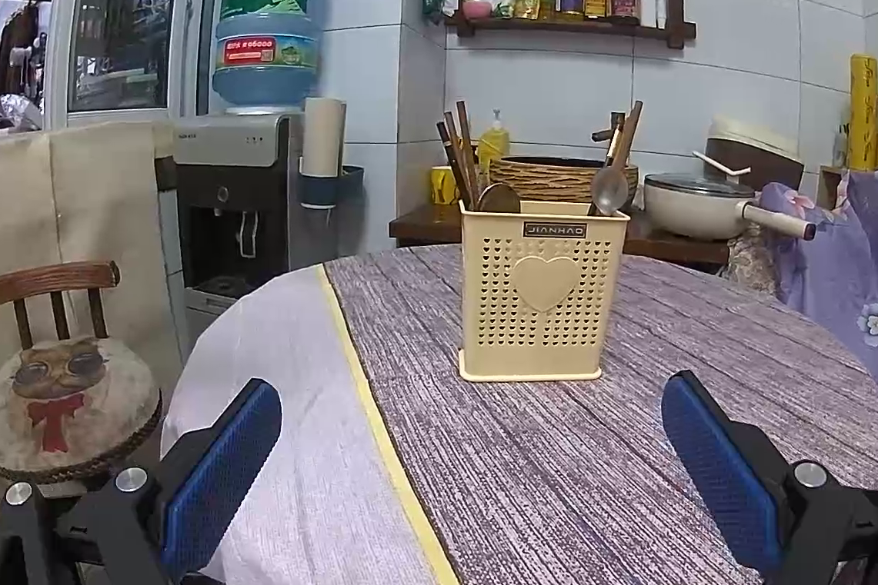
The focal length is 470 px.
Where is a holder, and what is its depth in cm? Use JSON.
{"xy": [532, 294], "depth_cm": 39.4}
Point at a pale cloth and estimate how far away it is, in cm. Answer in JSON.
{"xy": [315, 458], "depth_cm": 29.1}
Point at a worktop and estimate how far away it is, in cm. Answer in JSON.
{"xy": [592, 481], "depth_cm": 28.2}
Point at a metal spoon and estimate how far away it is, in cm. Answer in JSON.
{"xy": [609, 191], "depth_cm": 42.5}
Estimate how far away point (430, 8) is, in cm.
113.2
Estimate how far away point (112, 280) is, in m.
0.608
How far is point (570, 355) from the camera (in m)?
0.414
